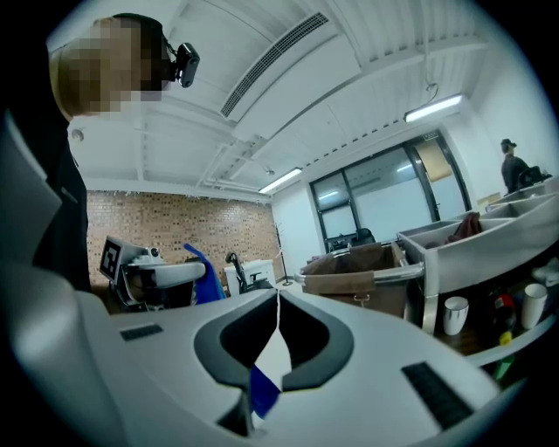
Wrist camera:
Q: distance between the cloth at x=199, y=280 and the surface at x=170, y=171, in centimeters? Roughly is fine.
295 centimeters
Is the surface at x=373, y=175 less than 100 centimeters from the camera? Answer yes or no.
no
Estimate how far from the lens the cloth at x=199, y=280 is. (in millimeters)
174 millimeters
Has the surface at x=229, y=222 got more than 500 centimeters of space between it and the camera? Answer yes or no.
no
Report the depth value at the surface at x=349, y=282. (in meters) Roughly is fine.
0.24 meters
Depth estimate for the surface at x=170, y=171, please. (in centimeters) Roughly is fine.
204 centimeters
